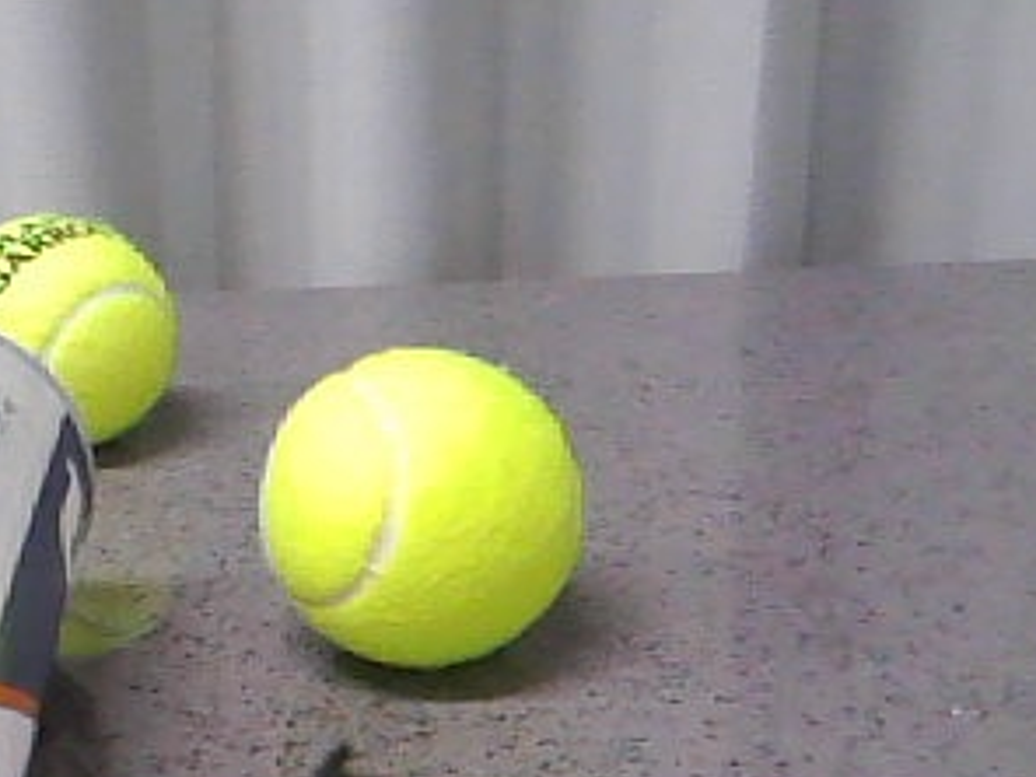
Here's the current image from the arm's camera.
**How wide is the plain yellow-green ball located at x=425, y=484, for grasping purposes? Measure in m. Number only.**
0.066

